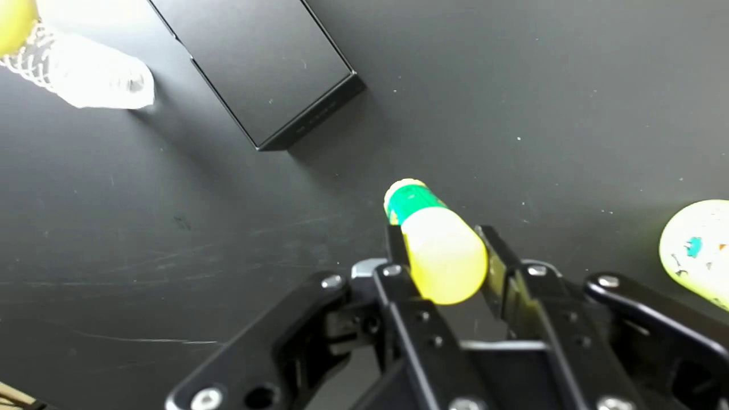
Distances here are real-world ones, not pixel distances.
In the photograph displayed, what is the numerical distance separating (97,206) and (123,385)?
8.18 inches

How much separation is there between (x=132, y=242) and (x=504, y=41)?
42.4 cm

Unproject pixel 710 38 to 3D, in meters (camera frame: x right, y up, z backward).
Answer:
(0.287, 0.141, -0.349)

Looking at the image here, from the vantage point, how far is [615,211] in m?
0.381

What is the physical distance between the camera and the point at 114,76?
14.61 inches

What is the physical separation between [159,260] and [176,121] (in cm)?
15.0

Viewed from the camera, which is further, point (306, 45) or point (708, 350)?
point (306, 45)

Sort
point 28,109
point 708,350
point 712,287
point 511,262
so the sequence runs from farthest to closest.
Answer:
point 28,109 → point 712,287 → point 511,262 → point 708,350

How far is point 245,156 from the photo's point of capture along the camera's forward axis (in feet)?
1.372

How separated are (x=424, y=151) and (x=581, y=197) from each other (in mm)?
149

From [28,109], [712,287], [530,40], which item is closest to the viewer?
[712,287]

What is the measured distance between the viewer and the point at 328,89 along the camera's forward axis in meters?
0.320

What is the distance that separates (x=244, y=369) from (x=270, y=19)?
294mm

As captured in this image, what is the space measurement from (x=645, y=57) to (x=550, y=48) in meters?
0.079

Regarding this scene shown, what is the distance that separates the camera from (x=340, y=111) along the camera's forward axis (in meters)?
0.399

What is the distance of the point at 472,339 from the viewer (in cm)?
41.7

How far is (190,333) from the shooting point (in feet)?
1.503

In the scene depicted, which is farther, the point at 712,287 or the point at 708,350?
the point at 712,287

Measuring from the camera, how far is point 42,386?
0.495 m

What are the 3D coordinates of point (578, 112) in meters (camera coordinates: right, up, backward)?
(0.188, 0.084, -0.372)

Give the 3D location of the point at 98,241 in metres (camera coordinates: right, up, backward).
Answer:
(-0.291, -0.037, -0.454)

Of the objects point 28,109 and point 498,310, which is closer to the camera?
point 498,310

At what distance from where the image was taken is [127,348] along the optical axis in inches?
18.55
